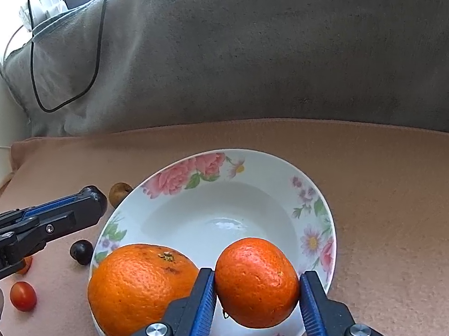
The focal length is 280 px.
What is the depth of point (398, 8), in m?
0.143
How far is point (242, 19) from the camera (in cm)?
18.3
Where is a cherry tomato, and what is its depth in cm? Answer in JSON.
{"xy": [23, 296], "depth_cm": 19.6}
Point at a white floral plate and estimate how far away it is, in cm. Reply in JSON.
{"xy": [253, 174], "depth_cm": 21.5}
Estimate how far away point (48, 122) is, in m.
0.394
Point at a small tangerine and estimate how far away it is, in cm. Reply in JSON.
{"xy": [257, 281], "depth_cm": 10.4}
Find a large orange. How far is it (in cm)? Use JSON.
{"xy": [141, 283], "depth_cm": 12.8}
